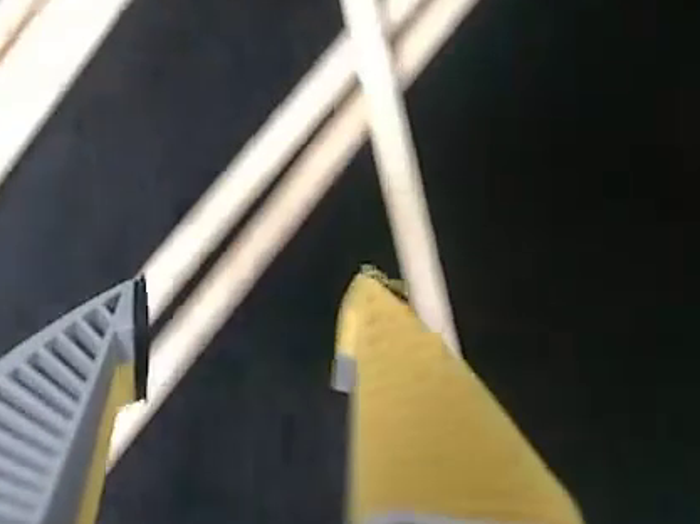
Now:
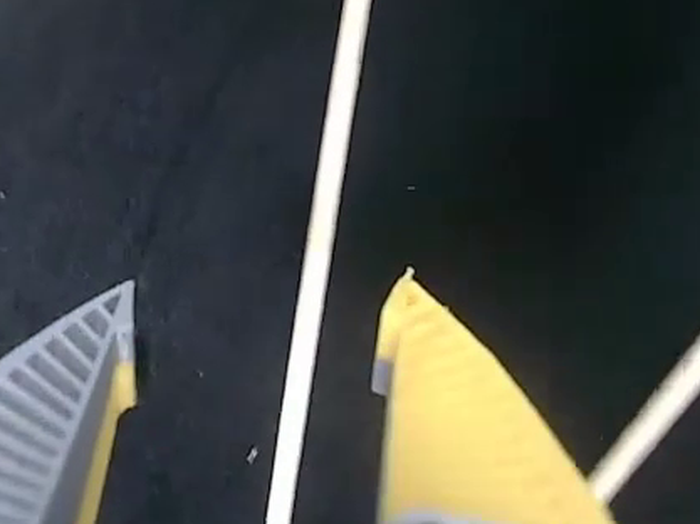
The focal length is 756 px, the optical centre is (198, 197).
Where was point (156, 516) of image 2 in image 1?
out of view
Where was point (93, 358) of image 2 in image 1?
on the gripper
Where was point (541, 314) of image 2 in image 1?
out of view
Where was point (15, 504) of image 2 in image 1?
on the gripper
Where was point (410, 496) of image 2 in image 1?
on the gripper
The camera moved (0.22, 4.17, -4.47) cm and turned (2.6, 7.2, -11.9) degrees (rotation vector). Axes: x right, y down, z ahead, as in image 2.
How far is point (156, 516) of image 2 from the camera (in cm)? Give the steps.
Match in image 1: out of view, so can't triangulate
Depth by eye ≈ 19.5 cm
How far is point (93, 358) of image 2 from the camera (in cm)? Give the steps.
Match in image 1: it moves with the camera, so can't triangulate
Depth by eye ≈ 11.3 cm
